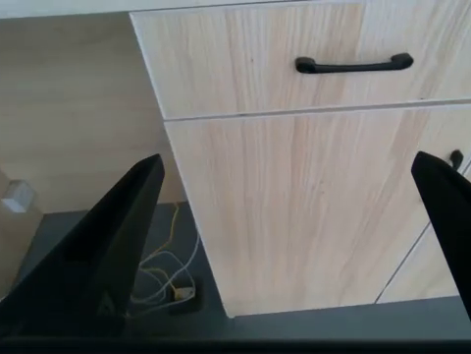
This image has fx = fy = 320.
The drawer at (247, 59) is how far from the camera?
33.9 cm.

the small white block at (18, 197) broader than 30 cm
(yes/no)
No.

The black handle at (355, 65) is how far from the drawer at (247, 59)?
12.3 cm.

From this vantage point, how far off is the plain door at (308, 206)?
62.5 cm.

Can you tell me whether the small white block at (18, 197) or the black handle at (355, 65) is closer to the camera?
The black handle.

